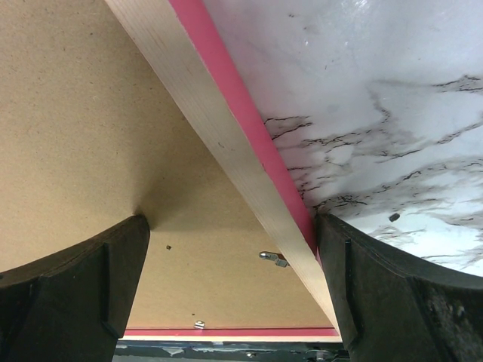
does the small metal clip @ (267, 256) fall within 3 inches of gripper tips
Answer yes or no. yes
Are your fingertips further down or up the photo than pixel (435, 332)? up
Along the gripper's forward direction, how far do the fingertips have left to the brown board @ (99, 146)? 0.5 inches
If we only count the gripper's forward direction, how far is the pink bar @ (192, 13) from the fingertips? 0.3 inches
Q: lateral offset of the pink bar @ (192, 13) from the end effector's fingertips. 0.3 inches to the left
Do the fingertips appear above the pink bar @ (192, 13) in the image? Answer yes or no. no
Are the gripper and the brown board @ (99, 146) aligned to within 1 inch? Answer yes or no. no
